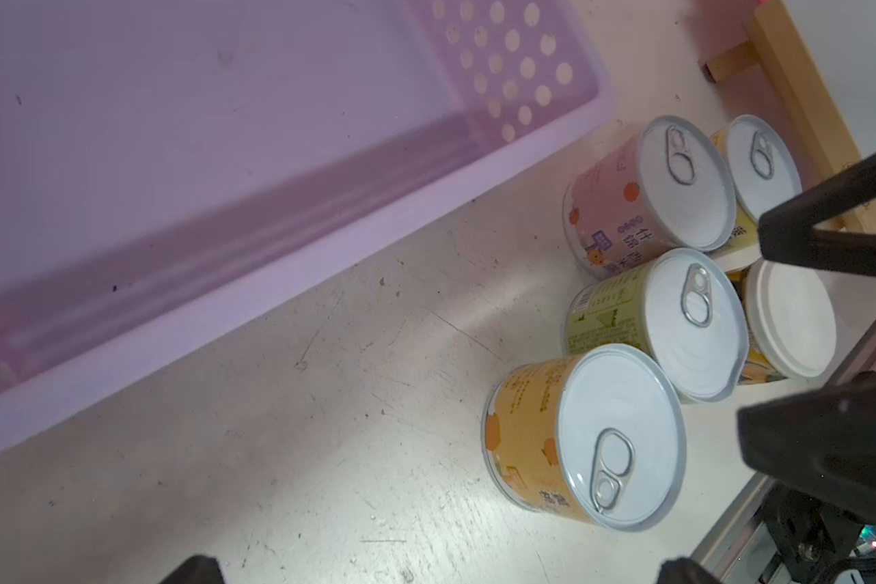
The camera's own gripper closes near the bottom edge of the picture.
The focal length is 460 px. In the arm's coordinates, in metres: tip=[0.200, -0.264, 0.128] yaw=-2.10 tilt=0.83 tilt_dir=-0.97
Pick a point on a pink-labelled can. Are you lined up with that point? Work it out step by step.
Pink-labelled can: at (652, 202)
Going straight down, the gripper lands at: (325, 518)
Error right in the picture ≈ 0.144 m
Error up in the picture ≈ 0.141 m
Picture right, in the arm's axes = (cos(yaw), sin(yaw)) = (cos(-2.10), sin(-2.10)) = (-0.505, -0.863)
Picture up, in the arm's axes = (-sin(yaw), cos(yaw)) = (0.863, -0.505)
Move = error right × picture right + error up × picture up = 0.144 × (-0.505, -0.863) + 0.141 × (0.863, -0.505) = (0.049, -0.195) m
New position = tip + move = (0.200, -0.264) + (0.049, -0.195) = (0.249, -0.459) m
Length of the move = √(0.049² + (-0.195)²) = 0.201 m
Lined up (within 0.02 m)? 0.201 ≥ 0.02, so no
